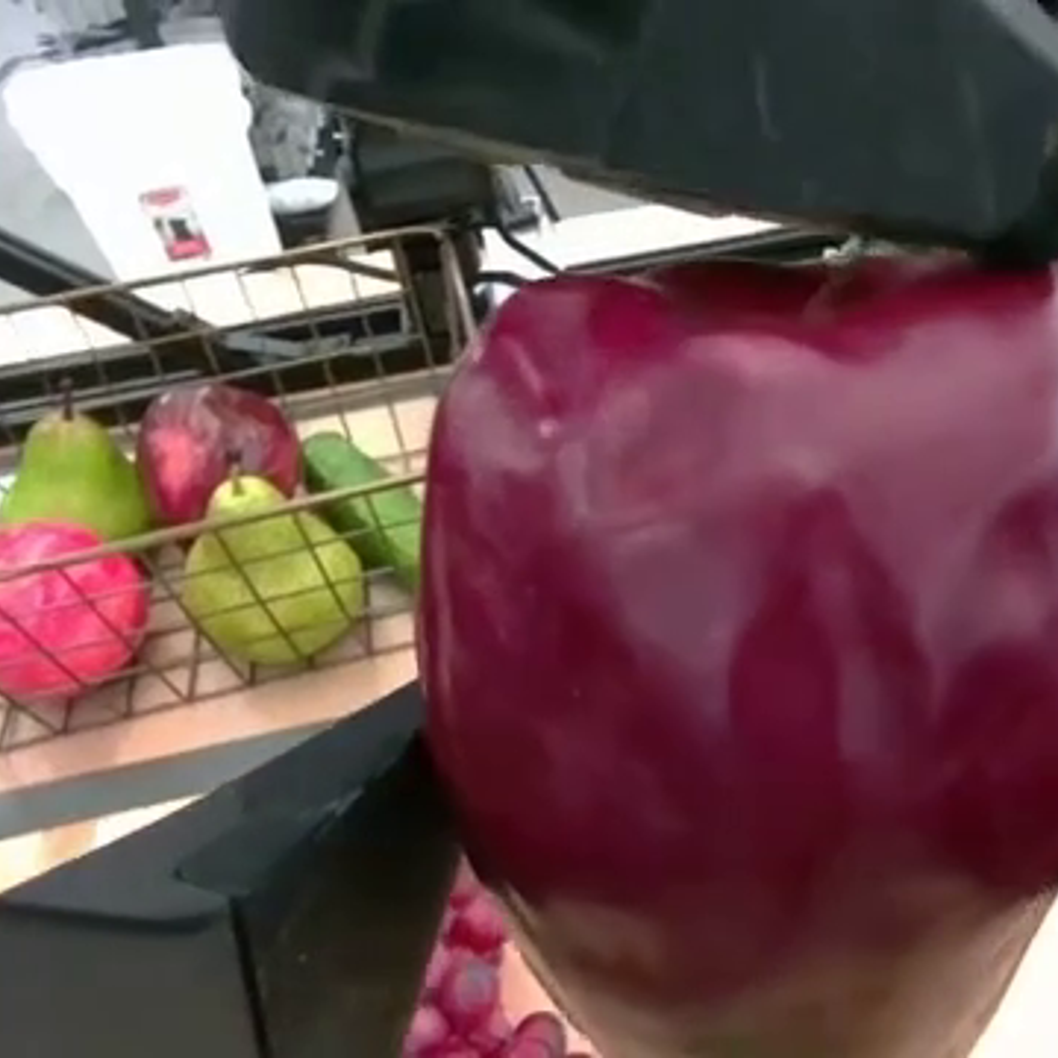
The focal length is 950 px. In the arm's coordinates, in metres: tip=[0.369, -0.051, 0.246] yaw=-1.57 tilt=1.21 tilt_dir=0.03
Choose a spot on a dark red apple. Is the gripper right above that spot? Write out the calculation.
Dark red apple: pixel (213, 427)
Where the gripper would land: (756, 695)
Error right in the image ~ -0.250 m
Error up in the image ~ 0.317 m
Image right, in the arm's axes = (cos(yaw), sin(yaw)) = (cos(-1.57), sin(-1.57)) = (0.001, -1.000)
Image up, in the arm's axes = (-sin(yaw), cos(yaw)) = (1.000, 0.001)
Move = error right * image right + error up * image up = -0.250 * (0.001, -1.000) + 0.317 * (1.000, 0.001) = (0.317, 0.250) m
Goal = tip + move = (0.369, -0.051) + (0.317, 0.250) = (0.686, 0.199) m
Distance to move = sqrt(0.317**2 + 0.250**2) = 0.404 m
Lined up (within 0.02 m)? 0.404 >= 0.02, so no
